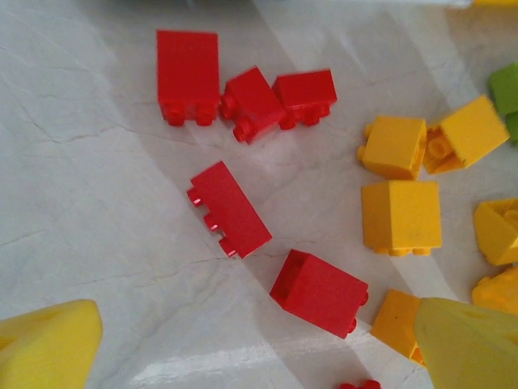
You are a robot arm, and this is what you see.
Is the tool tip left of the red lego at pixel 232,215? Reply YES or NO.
NO.

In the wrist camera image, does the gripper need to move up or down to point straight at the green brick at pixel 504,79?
Up.

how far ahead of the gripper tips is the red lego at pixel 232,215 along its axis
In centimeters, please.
7.2 centimeters.

